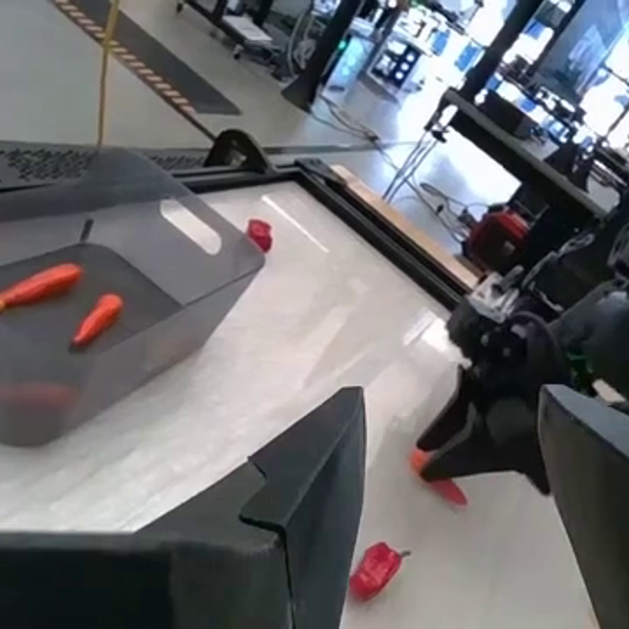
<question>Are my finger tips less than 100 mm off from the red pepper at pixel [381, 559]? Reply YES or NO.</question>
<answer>NO</answer>
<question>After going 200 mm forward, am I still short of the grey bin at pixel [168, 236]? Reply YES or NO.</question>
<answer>YES</answer>
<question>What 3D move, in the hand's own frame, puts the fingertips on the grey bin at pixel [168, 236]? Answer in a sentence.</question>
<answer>The gripper should go 183 mm left, 31 mm down and 326 mm forward.</answer>
